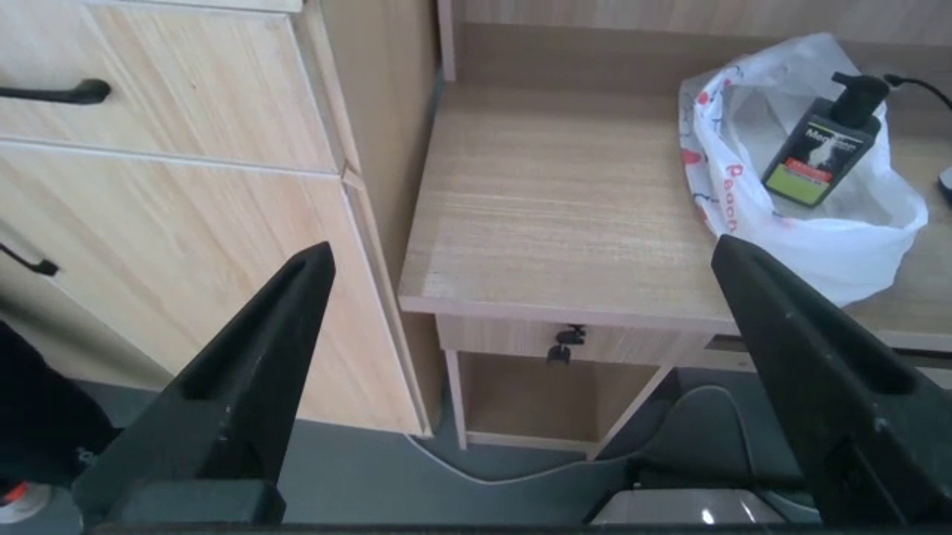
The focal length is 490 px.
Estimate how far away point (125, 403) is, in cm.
116.3
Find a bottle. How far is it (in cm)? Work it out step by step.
Position in the image: (830, 140)
Endpoints: (802, 119), (858, 158)
Span in the image = sqrt((858 - 802)^2 + (158 - 119)^2) = 68 px
Physical span ≈ 6.4 cm
Depth = focal length * physical span / span in the image = 490 * 6.4 / 68 = 46.1 cm
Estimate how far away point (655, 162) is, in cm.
55.7
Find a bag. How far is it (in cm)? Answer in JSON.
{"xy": [841, 242], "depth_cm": 38.7}
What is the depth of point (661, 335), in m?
0.511
